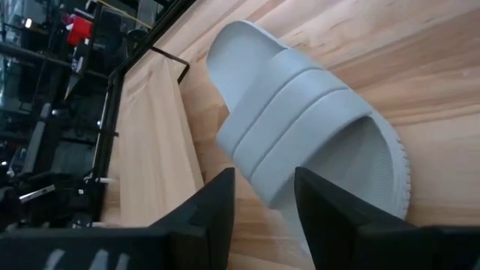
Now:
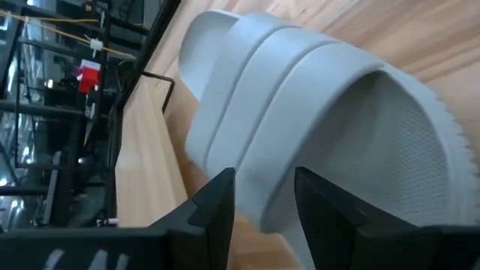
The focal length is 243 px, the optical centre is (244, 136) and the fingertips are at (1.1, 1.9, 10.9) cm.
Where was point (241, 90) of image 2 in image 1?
[271, 110]
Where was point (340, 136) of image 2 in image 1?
[332, 151]
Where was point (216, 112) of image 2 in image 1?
[247, 120]
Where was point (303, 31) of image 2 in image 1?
[322, 76]
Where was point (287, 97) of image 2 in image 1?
[305, 122]
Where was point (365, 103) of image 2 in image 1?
[353, 136]
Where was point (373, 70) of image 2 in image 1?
[365, 116]
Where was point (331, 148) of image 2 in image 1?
[325, 158]
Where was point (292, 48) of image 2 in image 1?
[316, 88]
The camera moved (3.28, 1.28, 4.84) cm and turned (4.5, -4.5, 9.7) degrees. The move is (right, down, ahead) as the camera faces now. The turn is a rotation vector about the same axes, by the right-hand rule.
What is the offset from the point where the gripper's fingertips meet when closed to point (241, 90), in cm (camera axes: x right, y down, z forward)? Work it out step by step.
Match in image 1: (271, 110)
Lens distortion: small
With the camera's turn undone = (271, 110) rotated by (-4.5, 4.5, -9.7) degrees = (287, 123)
Parallax in x = 287 − 241 = 46 px
Pixels from centre = 287 − 244 = 43 px
Depth = (focal length × move right − pixels from centre × move ahead) ÷ parallax = (243 × 3.28 − 43 × 4.84) ÷ 46 = (797.04 − 208.12) ÷ 46 = 588.92 ÷ 46 = 12.8 cm
Right of the camera = (x − centre x) × depth ÷ focal length = (241 − 244) × 12.8 ÷ 243 = -0.2 cm
Down from the camera = (y − centre y) × depth ÷ focal length = (90 − 136) × 12.8 ÷ 243 = -2.4 cm
From the fingertips = (right, down, depth) − fingertips = (-0.2, -2.4, 12.8) − (1.1, 1.9, 10.9) = (-1.3, -4.3, 1.9) cm
If I closed now, would that point be between the fingertips? no
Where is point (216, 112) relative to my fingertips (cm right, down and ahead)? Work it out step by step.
Match in image 1: (247, 120)
Lens distortion: small
With the camera's turn undone = (247, 120) rotated by (-4.5, 4.5, -9.7) degrees = (265, 137)
Parallax in x = 265 − 216 = 49 px
Pixels from centre = 265 − 244 = 21 px
Depth = (focal length × move right − pixels from centre × move ahead) ÷ parallax = (243 × 3.28 − 21 × 4.84) ÷ 49 = (797.04 − 101.64) ÷ 49 = 695.4 ÷ 49 = 14.2 cm
Right of the camera = (x − centre x) × depth ÷ focal length = (216 − 244) × 14.2 ÷ 243 = -1.6 cm
Down from the camera = (y − centre y) × depth ÷ focal length = (112 − 136) × 14.2 ÷ 243 = -1.4 cm
From the fingertips = (right, down, depth) − fingertips = (-1.6, -1.4, 14.2) − (1.1, 1.9, 10.9) = (-2.7, -3.3, 3.3) cm
If I closed now, would that point be between the fingertips? no
